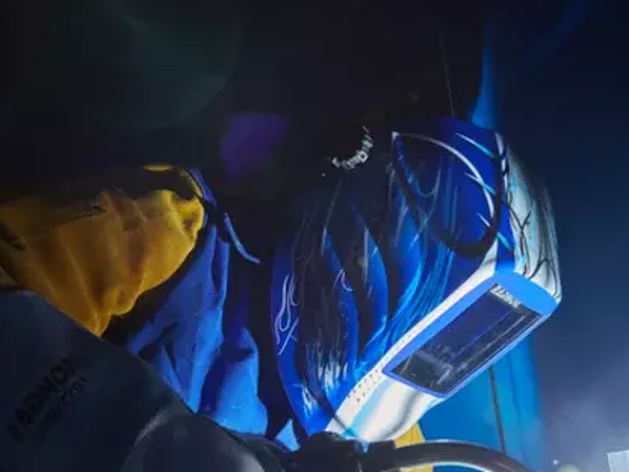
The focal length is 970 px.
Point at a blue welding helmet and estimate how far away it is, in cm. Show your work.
Position in the image: (410, 277)
Opposite edges: (301, 425), (507, 147)
Size in the image = sqrt((507 - 301)**2 + (425 - 147)**2) = 346 px
Actual size ~ 33.8 cm
Distance from the camera = focal length * actual size / size in the image = 970 * 33.8 / 346 = 94.8 cm
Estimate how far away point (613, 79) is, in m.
0.981
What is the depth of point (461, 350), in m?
0.960
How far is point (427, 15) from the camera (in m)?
1.101
